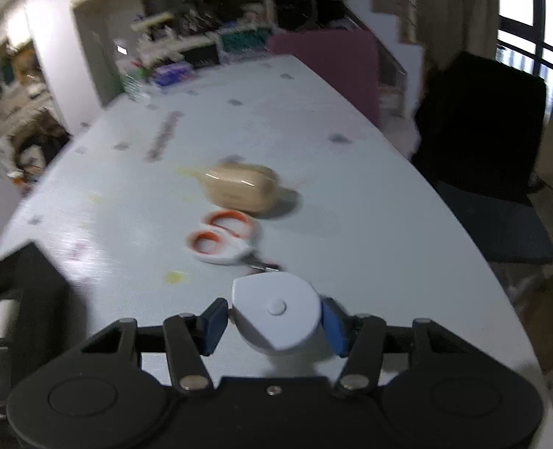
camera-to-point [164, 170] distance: 34.9 centimeters
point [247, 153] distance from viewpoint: 34.7 centimeters
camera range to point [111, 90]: 173.5 centimeters
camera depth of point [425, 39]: 158.4 centimeters
